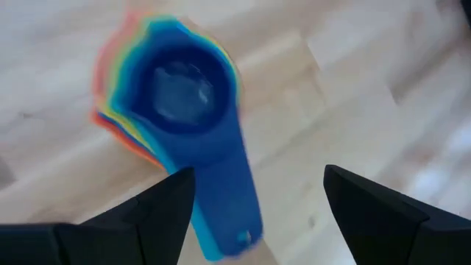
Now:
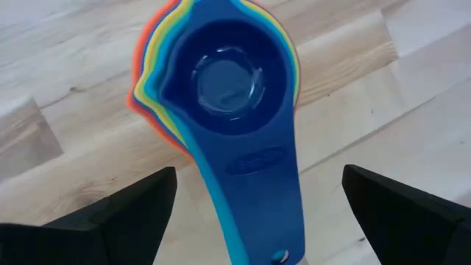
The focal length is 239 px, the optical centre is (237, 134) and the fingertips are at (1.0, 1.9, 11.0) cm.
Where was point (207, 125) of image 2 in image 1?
[169, 130]
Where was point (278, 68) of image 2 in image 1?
[222, 80]
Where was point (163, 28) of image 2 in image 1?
[123, 50]
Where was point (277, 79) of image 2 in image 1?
[222, 90]
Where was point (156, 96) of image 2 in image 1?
[121, 109]
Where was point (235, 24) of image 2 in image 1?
[184, 46]
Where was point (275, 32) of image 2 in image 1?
[217, 51]
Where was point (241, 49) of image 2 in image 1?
[191, 67]
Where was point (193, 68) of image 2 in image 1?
[151, 84]
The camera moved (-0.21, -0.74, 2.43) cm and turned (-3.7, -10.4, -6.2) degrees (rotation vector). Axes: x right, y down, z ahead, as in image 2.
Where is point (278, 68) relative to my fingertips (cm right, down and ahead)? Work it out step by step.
Match in image 1: (222, 80)
Lens distortion: small
Without the rotation = (222, 80) rotated by (3.7, 10.4, 6.2) degrees = (273, 64)
Shift in x = 273 - 278 = -5 px, too small to triangulate
Estimated depth ≈ 11.3 cm
Right of the camera = (x - centre x) × depth / focal length = (278 - 237) × 11.3 / 239 = 1.9 cm
Down from the camera = (y - centre y) × depth / focal length = (68 - 134) × 11.3 / 239 = -3.1 cm
Offset = (right, down, depth) - fingertips = (1.9, -3.1, 11.3) - (1.0, 1.9, 11.0) = (0.9, -5.0, 0.3) cm
Between the fingers? no
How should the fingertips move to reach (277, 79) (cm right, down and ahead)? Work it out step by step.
Match in image 1: (222, 90)
Lens distortion: small
Without the rotation = (222, 90) rotated by (3.7, 10.4, 6.2) degrees = (271, 74)
Shift in x = 271 - 277 = -6 px, too small to triangulate
Estimated depth ≈ 11.4 cm
Right of the camera = (x - centre x) × depth / focal length = (277 - 237) × 11.4 / 239 = 1.9 cm
Down from the camera = (y - centre y) × depth / focal length = (79 - 134) × 11.4 / 239 = -2.6 cm
Offset = (right, down, depth) - fingertips = (1.9, -2.6, 11.4) - (1.0, 1.9, 11.0) = (0.9, -4.5, 0.4) cm
Between the fingers? no
